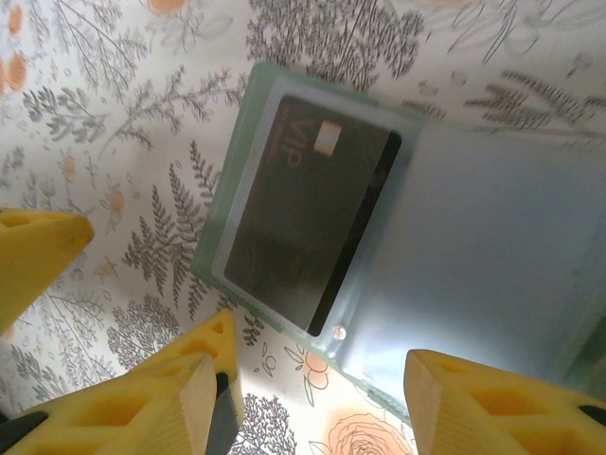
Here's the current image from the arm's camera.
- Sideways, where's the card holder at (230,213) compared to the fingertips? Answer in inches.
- left 1.4 in
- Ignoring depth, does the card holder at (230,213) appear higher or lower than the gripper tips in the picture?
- higher
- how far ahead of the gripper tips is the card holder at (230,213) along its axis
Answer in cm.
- 8.9 cm
